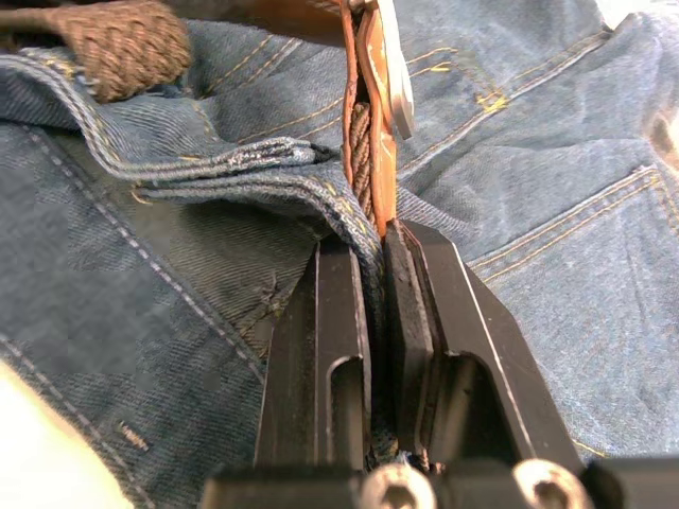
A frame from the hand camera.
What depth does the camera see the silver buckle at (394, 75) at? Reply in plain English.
It's 3.8 in away.
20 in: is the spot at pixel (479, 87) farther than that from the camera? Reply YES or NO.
NO.
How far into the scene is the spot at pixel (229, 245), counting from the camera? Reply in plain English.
The spot at pixel (229, 245) sits about 4.6 in away.
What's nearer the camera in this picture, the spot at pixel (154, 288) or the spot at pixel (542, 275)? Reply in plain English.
The spot at pixel (154, 288), by the look of it.
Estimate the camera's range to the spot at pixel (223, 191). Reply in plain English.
It's 3.9 in away.
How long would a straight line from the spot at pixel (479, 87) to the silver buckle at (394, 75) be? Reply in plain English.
Looks like 4.7 in.
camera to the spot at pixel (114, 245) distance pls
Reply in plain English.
4.5 in, roughly.
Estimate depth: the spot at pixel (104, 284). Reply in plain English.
Estimated at 4.3 in.
